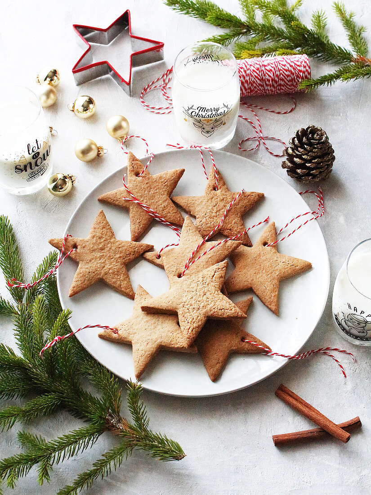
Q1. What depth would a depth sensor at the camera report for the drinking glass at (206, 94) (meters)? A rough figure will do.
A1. Roughly 0.71 metres

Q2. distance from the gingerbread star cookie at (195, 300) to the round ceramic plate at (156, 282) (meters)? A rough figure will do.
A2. Roughly 0.06 metres

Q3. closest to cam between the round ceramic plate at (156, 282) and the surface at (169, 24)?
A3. The round ceramic plate at (156, 282)

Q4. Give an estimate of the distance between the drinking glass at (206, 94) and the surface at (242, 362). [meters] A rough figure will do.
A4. Roughly 0.26 metres

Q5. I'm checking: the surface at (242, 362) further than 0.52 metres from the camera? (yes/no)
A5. Yes

